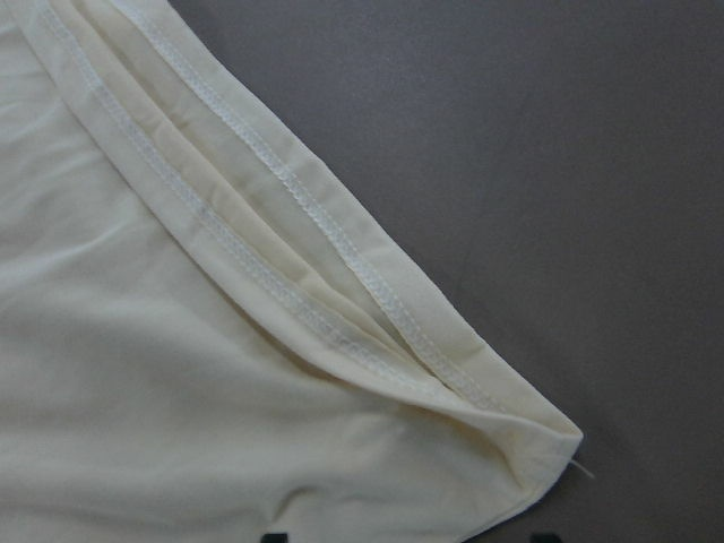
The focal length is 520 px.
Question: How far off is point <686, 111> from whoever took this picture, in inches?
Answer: Approx. 8 inches

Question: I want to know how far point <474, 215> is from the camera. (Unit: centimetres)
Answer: Approx. 21 centimetres

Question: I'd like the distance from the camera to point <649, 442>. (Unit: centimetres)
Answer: Approx. 18 centimetres

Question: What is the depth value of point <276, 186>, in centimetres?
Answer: Approx. 22 centimetres

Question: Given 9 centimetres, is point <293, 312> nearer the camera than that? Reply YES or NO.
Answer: NO

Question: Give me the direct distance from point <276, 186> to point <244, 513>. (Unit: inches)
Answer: Approx. 5 inches

